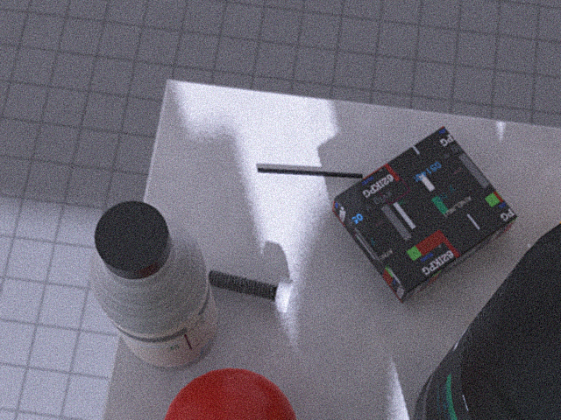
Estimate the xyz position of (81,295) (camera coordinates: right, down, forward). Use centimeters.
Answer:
(-25.5, 10.9, 129.8)

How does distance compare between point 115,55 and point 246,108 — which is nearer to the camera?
point 246,108

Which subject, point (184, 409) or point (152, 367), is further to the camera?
point (152, 367)

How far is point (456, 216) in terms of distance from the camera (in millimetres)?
561

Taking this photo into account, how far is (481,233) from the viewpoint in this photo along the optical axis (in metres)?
0.557

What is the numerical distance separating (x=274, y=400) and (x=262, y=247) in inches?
4.30

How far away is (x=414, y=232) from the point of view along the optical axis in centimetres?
55.8

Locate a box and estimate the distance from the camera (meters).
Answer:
(422, 213), 0.561 meters

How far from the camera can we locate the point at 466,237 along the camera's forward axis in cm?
55.7

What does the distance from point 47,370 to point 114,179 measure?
0.264 metres

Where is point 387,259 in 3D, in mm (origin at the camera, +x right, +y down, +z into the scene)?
(58, 27, 553)

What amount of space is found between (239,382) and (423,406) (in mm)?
93

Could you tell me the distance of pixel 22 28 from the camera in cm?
142.6

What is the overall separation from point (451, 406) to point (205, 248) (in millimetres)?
202

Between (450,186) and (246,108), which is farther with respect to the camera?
(246,108)

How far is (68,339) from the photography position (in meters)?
1.279

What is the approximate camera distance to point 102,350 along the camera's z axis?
1.274m

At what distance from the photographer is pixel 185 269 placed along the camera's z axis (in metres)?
0.442
